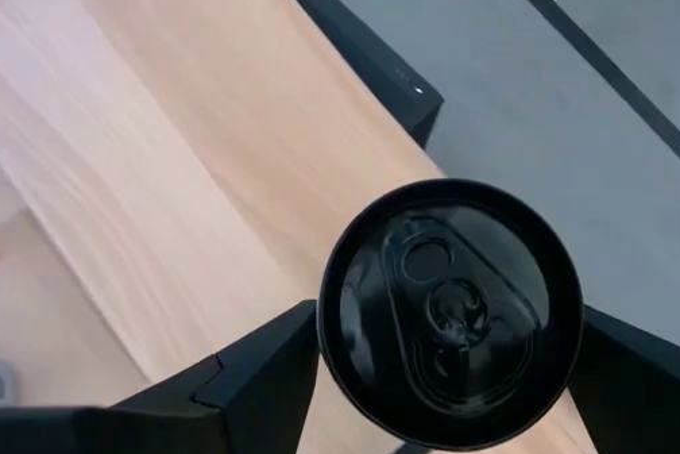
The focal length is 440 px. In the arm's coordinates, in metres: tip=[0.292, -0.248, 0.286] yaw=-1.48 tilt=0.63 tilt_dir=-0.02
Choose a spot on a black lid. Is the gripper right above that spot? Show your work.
Black lid: pixel (444, 312)
Where the gripper would land: (442, 315)
Error right in the picture ~ -0.003 m
Error up in the picture ~ -0.002 m
Picture right, in the arm's axes = (cos(yaw), sin(yaw)) = (cos(-1.48), sin(-1.48)) = (0.091, -0.996)
Picture up, in the arm's axes = (-sin(yaw), cos(yaw)) = (0.996, 0.091)
Move = error right * picture right + error up * picture up = -0.003 * (0.091, -0.996) + (-0.002) * (0.996, 0.091) = (-0.002, 0.003) m
Target = tip + move = (0.292, -0.248) + (-0.002, 0.003) = (0.290, -0.245) m
Length of the move = sqrt((-0.002)**2 + 0.003**2) = 0.004 m
Lined up (within 0.02 m)? 0.004 < 0.02, so yes
